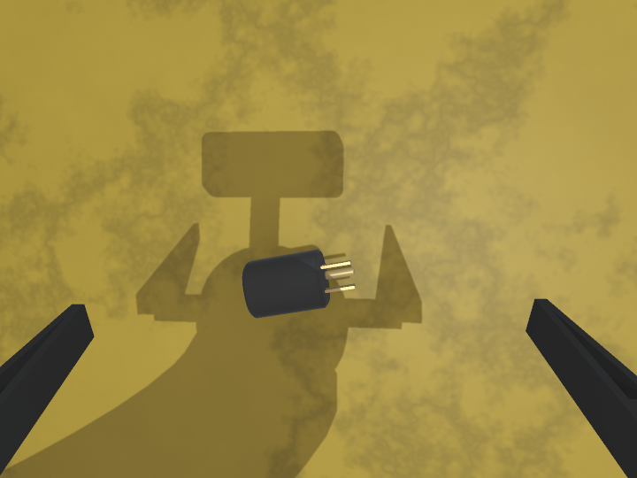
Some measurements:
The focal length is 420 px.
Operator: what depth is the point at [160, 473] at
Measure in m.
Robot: 0.265 metres
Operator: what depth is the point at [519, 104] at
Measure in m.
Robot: 0.224 metres
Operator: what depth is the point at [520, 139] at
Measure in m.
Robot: 0.225 metres
